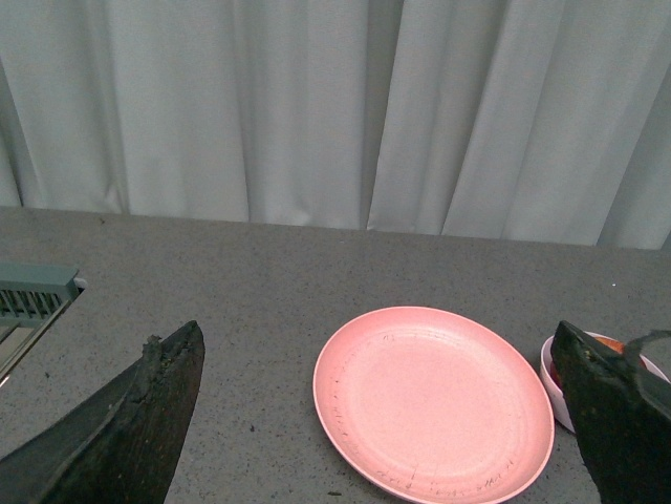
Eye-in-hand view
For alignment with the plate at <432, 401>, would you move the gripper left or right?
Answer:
right
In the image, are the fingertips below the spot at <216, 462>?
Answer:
no
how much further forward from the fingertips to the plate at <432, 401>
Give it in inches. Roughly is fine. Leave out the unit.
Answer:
8
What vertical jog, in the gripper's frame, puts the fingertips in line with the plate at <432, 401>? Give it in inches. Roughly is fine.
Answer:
10 down
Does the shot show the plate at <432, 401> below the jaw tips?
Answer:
yes
